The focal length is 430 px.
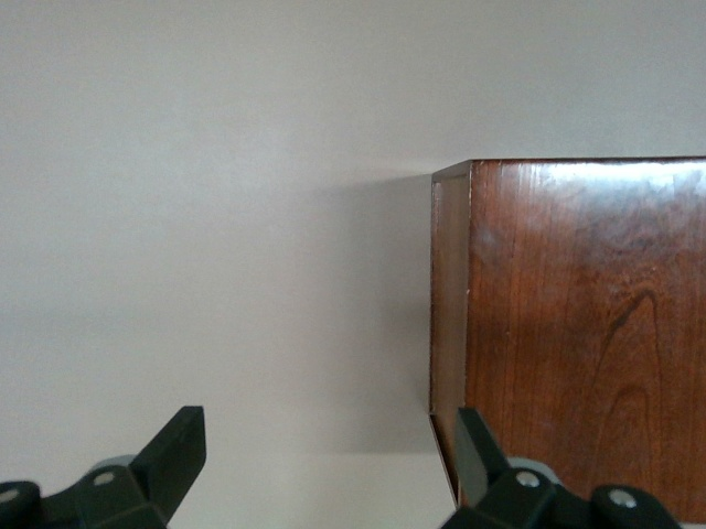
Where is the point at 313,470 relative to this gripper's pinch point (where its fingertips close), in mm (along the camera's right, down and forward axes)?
(-53, 238, 471)

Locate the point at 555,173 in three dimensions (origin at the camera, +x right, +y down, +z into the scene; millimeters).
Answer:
(168, -81, 358)

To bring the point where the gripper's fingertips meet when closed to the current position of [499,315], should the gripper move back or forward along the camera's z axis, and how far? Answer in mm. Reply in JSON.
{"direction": "forward", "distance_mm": 214}

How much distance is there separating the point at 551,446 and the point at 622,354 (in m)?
0.108

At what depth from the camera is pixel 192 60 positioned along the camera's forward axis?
0.546 m

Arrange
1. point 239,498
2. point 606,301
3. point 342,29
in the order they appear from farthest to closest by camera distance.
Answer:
point 239,498 > point 342,29 > point 606,301

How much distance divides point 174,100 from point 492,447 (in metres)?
0.582

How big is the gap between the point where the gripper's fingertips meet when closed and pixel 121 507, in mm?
81

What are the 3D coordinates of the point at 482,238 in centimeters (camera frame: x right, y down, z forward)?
(10.8, -2.6, 36.8)

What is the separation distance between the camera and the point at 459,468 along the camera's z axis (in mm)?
144

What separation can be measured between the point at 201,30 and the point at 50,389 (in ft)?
1.801

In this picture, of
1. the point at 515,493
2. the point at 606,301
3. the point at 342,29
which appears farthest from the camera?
the point at 342,29

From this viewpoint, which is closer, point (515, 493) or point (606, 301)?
point (515, 493)

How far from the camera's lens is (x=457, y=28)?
1.752 ft

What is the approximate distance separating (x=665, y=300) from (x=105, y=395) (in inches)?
27.74

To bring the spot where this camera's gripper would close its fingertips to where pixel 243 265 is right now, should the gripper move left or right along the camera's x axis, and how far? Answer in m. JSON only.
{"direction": "left", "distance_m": 0.145}

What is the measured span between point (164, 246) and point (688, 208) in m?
0.591

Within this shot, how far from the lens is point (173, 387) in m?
0.618

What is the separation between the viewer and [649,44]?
53.4cm

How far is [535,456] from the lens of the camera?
1.312ft

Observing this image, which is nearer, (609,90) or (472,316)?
(472,316)

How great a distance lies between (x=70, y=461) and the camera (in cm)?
63.8

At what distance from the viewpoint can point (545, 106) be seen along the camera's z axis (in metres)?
0.547

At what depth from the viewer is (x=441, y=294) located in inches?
19.99

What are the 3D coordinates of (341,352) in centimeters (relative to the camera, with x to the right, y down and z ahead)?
(-2.1, 11.7, 60.5)

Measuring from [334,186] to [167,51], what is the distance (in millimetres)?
276

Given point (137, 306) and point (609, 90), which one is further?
point (137, 306)
